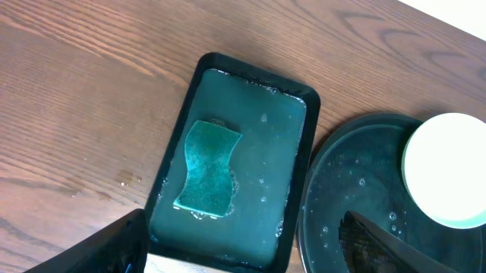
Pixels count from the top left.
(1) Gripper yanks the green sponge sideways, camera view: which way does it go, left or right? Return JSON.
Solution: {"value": "right"}
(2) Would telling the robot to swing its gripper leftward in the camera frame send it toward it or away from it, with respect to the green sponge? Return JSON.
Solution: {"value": "toward it"}
